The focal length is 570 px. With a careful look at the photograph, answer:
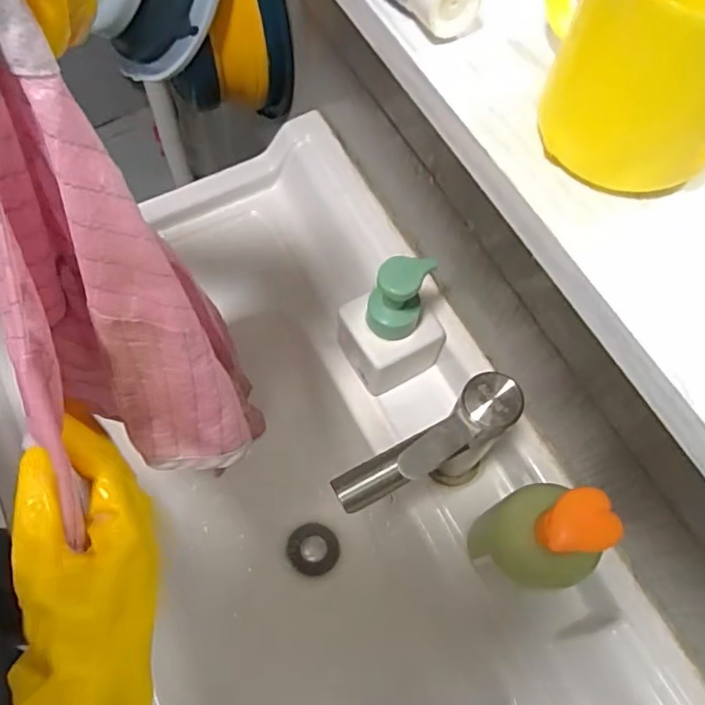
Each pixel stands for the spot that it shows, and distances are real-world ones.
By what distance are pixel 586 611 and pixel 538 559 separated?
13.1cm

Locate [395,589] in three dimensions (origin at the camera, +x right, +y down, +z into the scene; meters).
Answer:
(0.043, 0.259, 0.594)

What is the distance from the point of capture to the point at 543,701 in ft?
1.528

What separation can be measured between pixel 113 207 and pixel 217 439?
0.526 feet

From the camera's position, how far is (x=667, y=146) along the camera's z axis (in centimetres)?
21.7

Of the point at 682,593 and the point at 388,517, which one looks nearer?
the point at 682,593

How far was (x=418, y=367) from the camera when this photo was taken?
58.5 centimetres

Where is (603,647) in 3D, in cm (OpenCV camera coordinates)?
(20.0, 24.2, 45.6)

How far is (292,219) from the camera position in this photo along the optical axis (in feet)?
2.181

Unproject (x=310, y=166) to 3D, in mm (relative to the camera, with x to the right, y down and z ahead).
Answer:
(-52, -197, 656)

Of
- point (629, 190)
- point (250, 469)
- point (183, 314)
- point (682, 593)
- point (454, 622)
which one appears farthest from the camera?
point (250, 469)

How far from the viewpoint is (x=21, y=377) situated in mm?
229

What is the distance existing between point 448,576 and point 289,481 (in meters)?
0.210

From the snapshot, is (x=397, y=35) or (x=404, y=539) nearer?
(x=397, y=35)

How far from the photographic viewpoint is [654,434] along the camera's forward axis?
40.9 centimetres

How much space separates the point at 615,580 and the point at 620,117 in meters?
0.382

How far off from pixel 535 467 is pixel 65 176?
0.427m

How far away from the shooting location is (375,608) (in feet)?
1.932

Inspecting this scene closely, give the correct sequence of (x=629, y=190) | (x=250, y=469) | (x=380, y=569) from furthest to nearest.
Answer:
(x=250, y=469) > (x=380, y=569) > (x=629, y=190)

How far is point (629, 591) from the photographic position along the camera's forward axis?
453 millimetres

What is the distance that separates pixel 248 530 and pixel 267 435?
117 mm

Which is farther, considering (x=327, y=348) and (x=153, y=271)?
(x=327, y=348)

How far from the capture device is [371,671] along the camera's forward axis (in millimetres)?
546
